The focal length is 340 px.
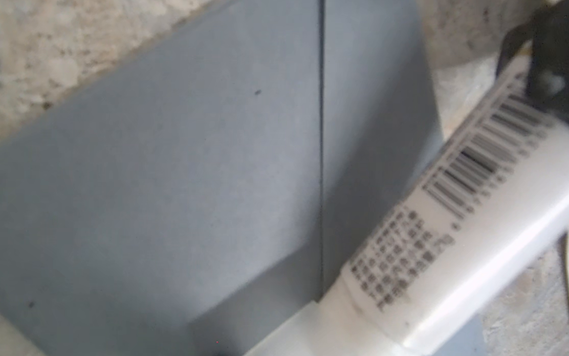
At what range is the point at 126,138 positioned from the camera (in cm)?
6.4

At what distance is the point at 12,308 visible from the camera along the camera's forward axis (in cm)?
6.3

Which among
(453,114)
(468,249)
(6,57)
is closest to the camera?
(6,57)

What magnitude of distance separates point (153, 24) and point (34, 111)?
1.06 inches

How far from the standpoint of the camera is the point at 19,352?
6.7 cm

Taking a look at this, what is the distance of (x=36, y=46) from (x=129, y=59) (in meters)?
0.02

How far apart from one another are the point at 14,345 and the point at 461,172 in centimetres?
10.0

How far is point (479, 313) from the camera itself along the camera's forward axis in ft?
0.47

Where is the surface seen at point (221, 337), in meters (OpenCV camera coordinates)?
(-0.017, 0.040, 0.089)

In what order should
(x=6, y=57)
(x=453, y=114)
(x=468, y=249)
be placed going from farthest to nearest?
(x=453, y=114)
(x=468, y=249)
(x=6, y=57)

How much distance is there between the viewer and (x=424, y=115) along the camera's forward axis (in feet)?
0.32

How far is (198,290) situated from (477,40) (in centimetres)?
9.2

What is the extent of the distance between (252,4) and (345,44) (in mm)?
24

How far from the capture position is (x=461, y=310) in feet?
0.25

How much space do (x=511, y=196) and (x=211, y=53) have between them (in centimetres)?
6.0

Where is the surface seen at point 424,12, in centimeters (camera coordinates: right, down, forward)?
(3.2, -3.6, 8.9)

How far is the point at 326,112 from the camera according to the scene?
84 mm

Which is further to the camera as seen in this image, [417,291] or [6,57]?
[417,291]

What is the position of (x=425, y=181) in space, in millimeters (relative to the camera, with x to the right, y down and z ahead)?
(28, 1, 79)

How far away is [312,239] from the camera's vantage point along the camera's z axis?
0.09m

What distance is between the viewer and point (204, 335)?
8.7 cm

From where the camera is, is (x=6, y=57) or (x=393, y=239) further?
(x=393, y=239)

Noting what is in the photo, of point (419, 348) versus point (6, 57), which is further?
point (419, 348)
